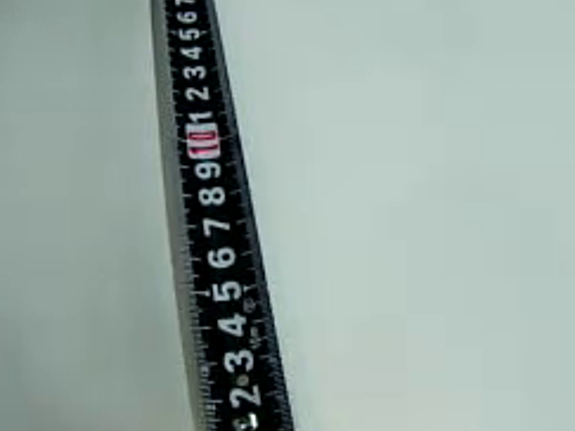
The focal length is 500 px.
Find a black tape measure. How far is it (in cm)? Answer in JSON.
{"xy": [225, 301], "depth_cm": 13.5}
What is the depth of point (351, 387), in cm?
13.9
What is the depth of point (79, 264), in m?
0.153
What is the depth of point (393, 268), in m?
0.153
